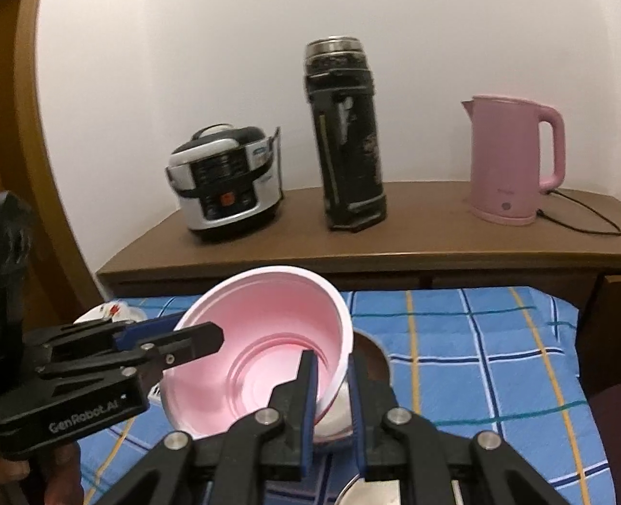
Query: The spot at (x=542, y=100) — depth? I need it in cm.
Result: 53.9 cm.
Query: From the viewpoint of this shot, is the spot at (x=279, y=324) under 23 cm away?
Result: Yes.
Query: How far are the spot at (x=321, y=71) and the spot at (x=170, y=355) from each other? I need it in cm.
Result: 43.3 cm.
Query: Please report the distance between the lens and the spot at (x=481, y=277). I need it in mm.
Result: 394 mm.
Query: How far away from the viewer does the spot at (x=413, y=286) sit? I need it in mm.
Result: 427 mm.
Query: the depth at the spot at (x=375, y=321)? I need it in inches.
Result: 14.0 in.
